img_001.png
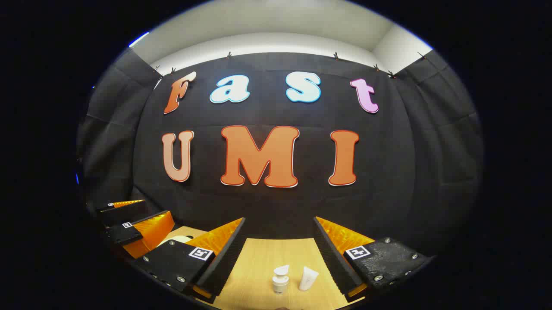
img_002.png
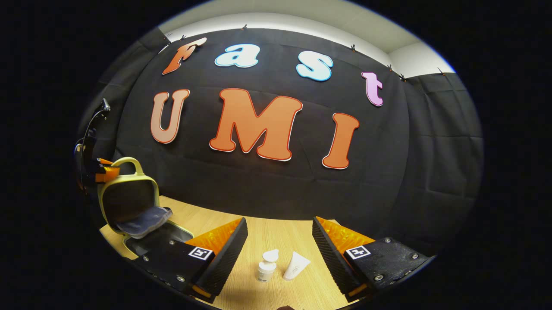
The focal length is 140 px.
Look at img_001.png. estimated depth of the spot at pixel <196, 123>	25 inches
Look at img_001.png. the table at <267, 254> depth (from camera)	21 inches
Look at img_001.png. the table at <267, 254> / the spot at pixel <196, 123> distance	33 inches
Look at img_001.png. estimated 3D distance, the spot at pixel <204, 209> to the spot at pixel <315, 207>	24 inches
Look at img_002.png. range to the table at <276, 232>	23 inches
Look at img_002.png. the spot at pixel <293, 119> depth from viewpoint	23 inches
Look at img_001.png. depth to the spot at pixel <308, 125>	25 inches
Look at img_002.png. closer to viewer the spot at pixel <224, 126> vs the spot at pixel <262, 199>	the spot at pixel <224, 126>
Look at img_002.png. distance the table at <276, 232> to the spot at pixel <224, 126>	24 inches
